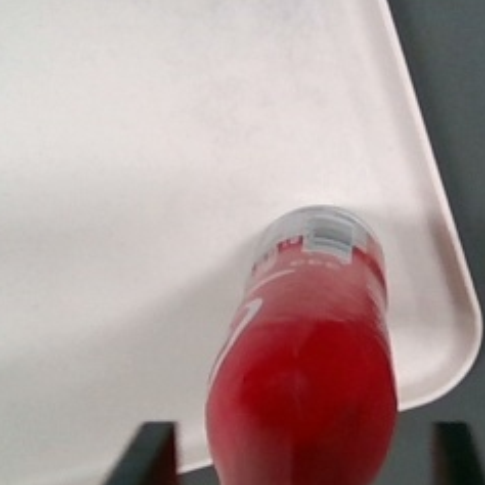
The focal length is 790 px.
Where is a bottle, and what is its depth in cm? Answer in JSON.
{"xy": [303, 389], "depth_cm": 18.9}
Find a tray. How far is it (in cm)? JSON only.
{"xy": [27, 41], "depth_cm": 28.6}
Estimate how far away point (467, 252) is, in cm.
30.6
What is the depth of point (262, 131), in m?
0.294
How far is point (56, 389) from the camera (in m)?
0.316
